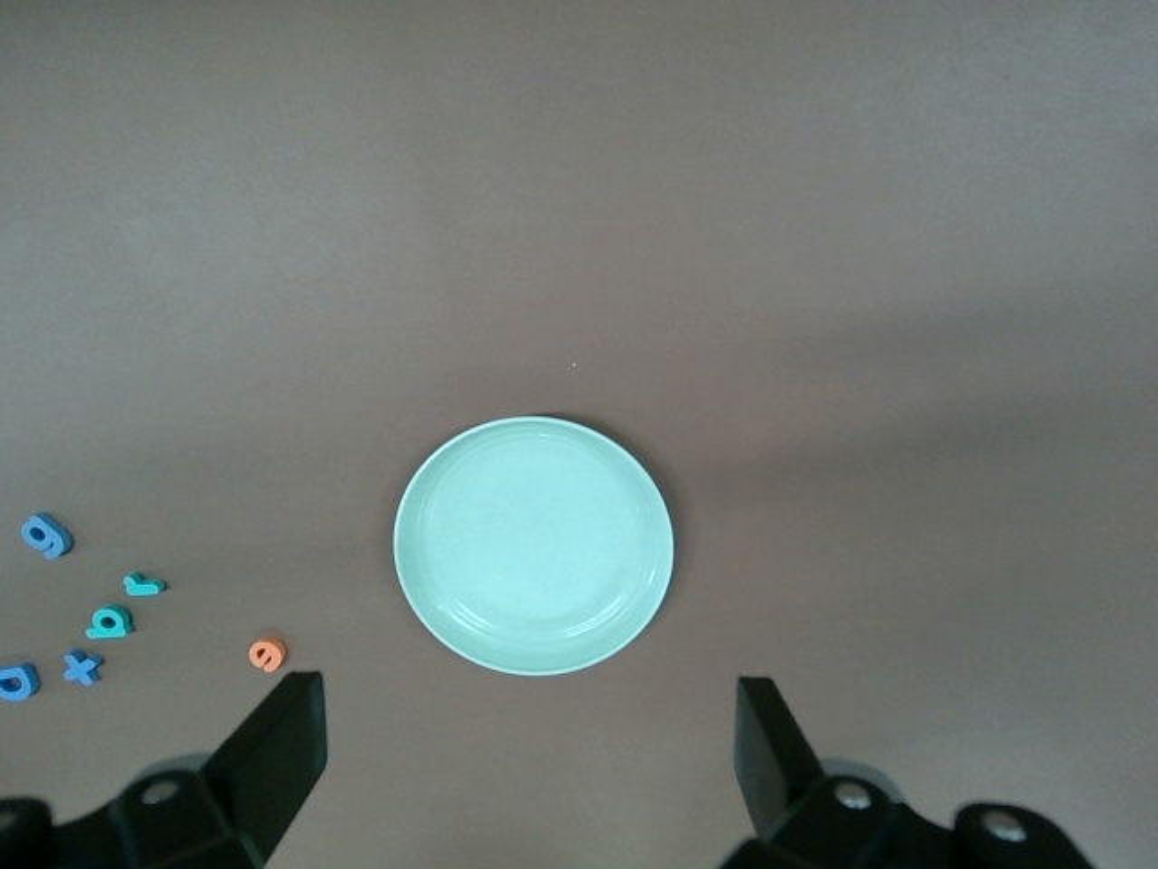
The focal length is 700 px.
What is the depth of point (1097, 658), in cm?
53.6
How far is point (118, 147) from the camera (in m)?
0.456
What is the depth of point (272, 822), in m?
0.124
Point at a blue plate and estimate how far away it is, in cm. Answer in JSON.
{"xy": [536, 547], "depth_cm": 51.8}
